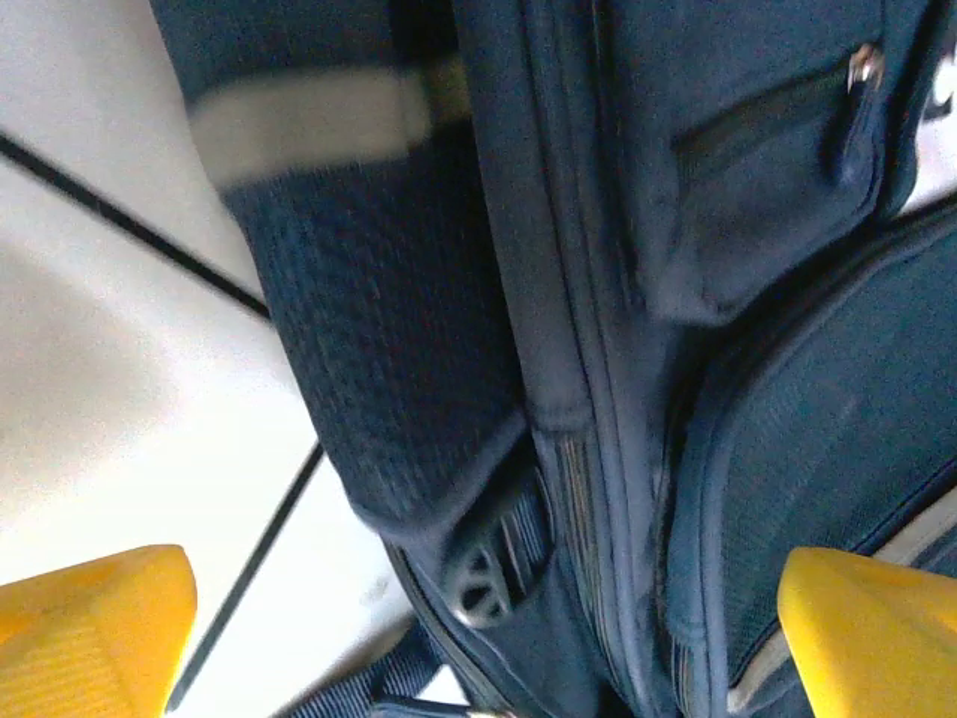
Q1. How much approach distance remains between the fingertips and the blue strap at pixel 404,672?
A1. Roughly 43 millimetres

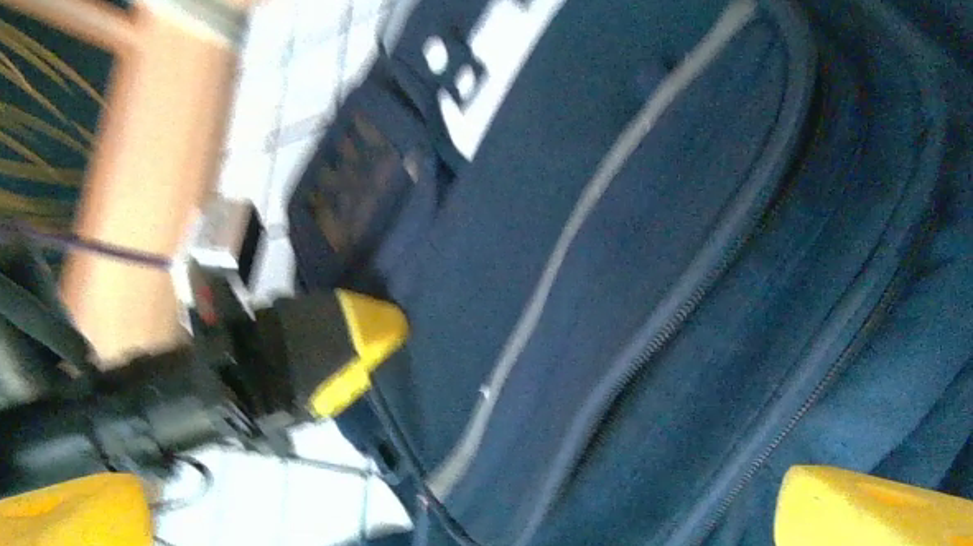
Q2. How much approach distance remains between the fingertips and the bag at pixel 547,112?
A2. Roughly 211 millimetres

